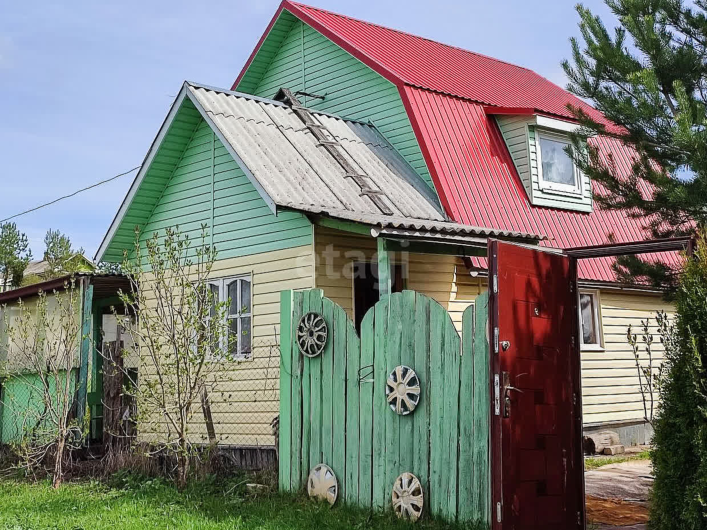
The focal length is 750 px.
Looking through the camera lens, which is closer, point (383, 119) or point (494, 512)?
point (494, 512)

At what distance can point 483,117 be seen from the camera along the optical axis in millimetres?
14617

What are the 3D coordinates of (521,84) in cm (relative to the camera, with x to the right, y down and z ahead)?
(407, -436, 1808)

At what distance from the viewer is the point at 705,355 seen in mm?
5426

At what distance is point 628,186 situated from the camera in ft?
25.8

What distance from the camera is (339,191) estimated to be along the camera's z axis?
11.3 meters

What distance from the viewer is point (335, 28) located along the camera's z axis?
15703 millimetres

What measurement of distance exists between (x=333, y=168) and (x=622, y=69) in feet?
18.2

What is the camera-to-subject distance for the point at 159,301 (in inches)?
365

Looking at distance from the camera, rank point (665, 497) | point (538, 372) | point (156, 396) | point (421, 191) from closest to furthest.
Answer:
1. point (665, 497)
2. point (538, 372)
3. point (156, 396)
4. point (421, 191)

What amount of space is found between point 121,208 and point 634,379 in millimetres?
10367

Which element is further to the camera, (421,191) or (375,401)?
(421,191)

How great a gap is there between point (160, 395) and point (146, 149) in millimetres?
5013

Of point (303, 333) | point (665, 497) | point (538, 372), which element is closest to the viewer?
point (665, 497)

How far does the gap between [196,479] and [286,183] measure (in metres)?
4.23

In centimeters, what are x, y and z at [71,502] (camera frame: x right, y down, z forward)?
(-327, 274, 865)

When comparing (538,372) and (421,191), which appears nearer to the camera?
(538,372)

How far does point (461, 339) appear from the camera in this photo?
21.7 feet

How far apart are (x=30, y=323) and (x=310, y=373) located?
8872 millimetres

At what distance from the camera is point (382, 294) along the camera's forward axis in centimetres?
913

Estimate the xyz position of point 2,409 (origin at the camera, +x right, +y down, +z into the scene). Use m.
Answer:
(-6.61, 2.73, 14.09)

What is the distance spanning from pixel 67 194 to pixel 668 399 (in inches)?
824

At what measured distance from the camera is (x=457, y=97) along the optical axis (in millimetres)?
14422
